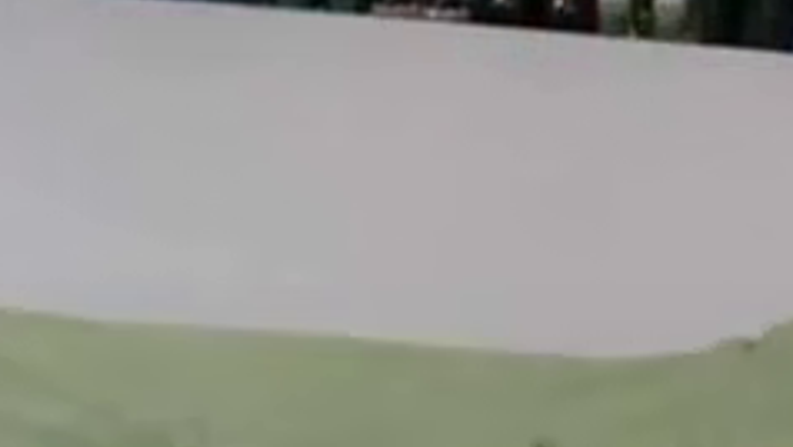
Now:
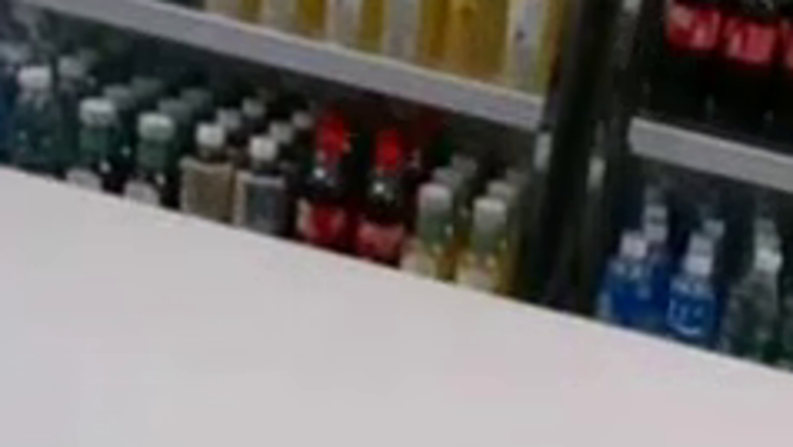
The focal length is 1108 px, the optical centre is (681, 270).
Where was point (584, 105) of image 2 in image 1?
out of view
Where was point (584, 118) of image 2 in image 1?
out of view
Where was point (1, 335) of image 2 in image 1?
[253, 140]
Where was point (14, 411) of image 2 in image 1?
[279, 198]
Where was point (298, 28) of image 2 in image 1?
out of view
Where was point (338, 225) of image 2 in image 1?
hidden
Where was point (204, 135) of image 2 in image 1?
out of view
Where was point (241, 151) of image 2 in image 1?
out of view
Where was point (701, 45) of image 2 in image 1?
out of view
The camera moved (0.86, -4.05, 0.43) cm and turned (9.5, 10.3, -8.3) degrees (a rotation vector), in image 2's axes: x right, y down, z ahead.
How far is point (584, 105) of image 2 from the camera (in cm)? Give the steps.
Same point in image 1: out of view, so can't triangulate
Depth by eye ≈ 120.4 cm
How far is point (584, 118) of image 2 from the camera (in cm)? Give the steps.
Same point in image 1: out of view, so can't triangulate
Depth by eye ≈ 120.9 cm
